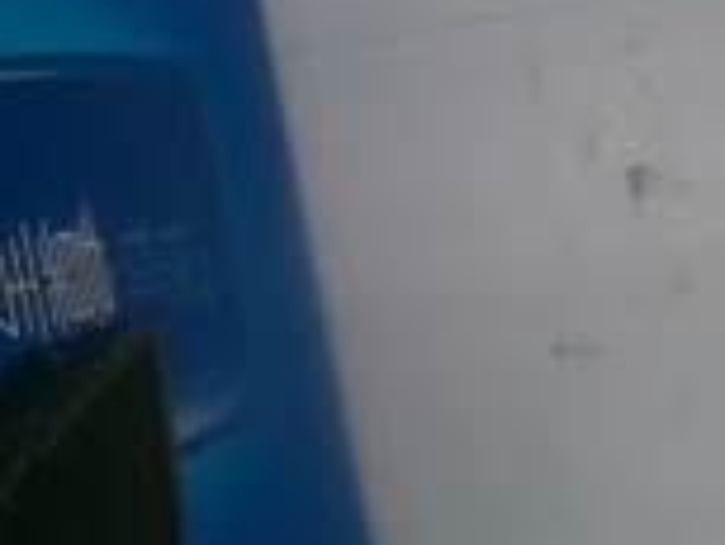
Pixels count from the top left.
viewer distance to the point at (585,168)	227 millimeters
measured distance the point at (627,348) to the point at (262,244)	85 millimeters
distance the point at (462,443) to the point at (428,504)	18 millimeters
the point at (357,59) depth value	239 millimeters
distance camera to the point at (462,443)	244 millimeters
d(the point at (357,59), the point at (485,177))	40 millimeters
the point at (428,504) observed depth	248 millimeters
